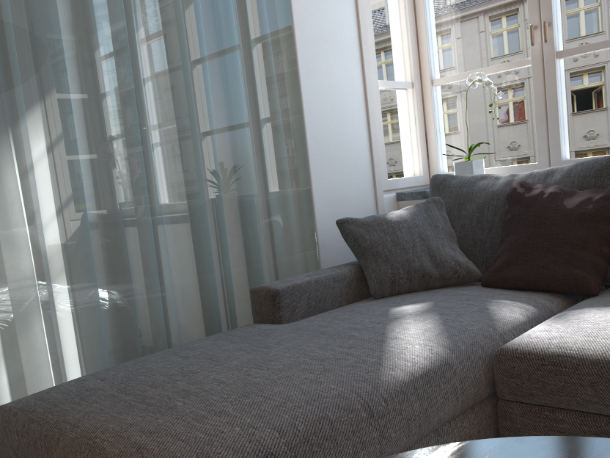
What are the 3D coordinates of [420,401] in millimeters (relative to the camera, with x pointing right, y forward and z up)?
(280, 1545, -417)

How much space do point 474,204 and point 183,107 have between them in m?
1.23

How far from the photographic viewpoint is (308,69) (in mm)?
2966

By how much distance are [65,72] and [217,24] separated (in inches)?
27.2

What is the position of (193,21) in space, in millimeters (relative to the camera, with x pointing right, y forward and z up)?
(-421, 2530, 785)

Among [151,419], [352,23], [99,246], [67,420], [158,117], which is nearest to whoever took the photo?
[151,419]

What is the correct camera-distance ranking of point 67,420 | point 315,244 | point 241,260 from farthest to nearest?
point 315,244, point 241,260, point 67,420

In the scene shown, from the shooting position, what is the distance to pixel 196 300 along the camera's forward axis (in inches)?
97.8

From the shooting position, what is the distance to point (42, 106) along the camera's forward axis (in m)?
2.10

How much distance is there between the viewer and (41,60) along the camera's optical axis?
2105mm

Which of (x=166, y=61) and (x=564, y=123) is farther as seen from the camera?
(x=564, y=123)

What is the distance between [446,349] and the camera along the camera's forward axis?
1.72 metres

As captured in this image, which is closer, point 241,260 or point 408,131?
point 241,260

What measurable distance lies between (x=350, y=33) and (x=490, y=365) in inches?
76.5

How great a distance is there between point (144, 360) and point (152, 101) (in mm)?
959

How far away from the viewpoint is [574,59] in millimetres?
57222

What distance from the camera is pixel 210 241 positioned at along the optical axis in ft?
8.34

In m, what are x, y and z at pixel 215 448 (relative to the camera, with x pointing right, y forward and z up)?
(-0.17, 1.23, -0.42)

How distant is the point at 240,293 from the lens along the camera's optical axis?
8.65 ft

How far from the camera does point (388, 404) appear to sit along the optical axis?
1464 millimetres

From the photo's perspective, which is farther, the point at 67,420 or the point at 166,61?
the point at 166,61

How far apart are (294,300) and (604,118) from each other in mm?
60461

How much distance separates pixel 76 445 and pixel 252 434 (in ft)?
1.39
